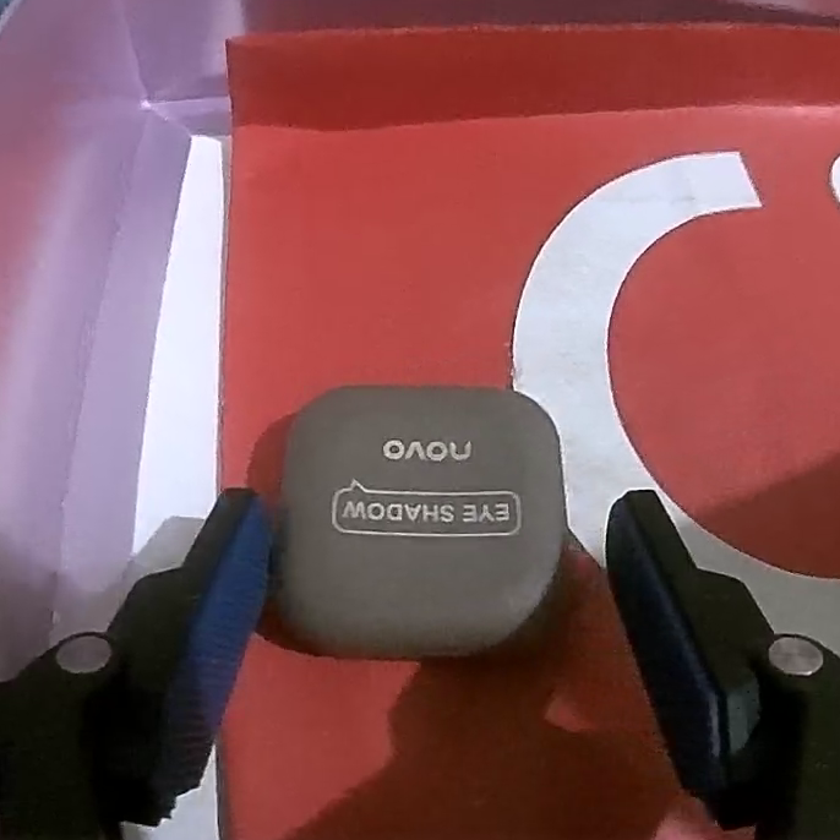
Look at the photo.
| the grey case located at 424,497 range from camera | 0.123 meters |
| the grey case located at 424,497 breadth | 0.047 meters |
